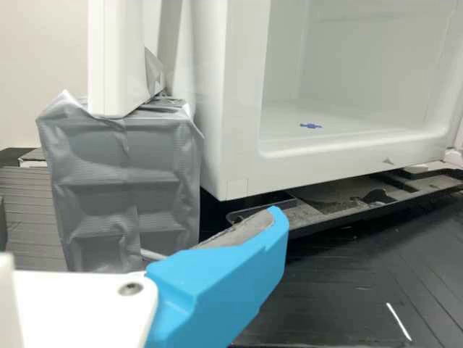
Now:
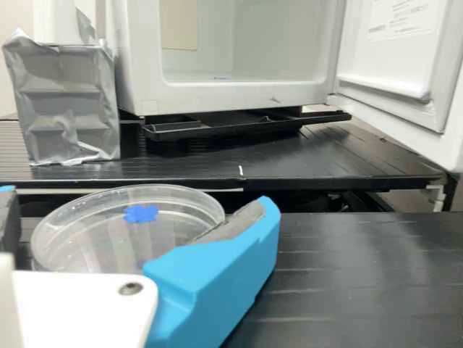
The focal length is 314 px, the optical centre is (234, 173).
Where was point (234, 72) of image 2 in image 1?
[301, 103]
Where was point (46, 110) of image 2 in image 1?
[99, 209]
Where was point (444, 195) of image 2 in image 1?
out of view
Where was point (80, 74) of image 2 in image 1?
[153, 157]
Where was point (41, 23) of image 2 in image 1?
[101, 84]
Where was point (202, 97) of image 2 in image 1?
[304, 168]
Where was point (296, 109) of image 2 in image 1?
[407, 168]
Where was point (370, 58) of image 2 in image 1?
out of view
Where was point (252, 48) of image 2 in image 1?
[330, 78]
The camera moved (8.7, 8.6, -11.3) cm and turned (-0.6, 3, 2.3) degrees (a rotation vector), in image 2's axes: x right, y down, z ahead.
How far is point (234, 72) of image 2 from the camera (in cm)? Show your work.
In image 1: (301, 103)
Lens distortion: small
Without the rotation = (301, 103) rotated by (0.6, -3, -2.3) degrees = (281, 98)
Parallax in x = 281 − 234 = 47 px
Pixels from centre = 281 − 234 = 47 px
Depth = (focal length × move right − pixels from centre × move ahead) ÷ parallax = (314 × 8.7 − 47 × (-11.3)) ÷ 47 = (2731.8 − (-531.1)) ÷ 47 = 3262.9 ÷ 47 = 69.4 cm
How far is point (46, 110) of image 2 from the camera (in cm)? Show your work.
In image 1: (99, 209)
Lens distortion: small
Without the rotation = (99, 209) rotated by (0.6, -3, -2.3) degrees = (81, 212)
Parallax in y = 212 − 110 = 102 px
Pixels from centre = 212 − 173 = 39 px
Depth = (focal length × move down − pixels from centre × move ahead) ÷ parallax = (314 × 8.6 − 39 × (-11.3)) ÷ 102 = (2700.4 − (-440.7)) ÷ 102 = 3141.1 ÷ 102 = 30.8 cm
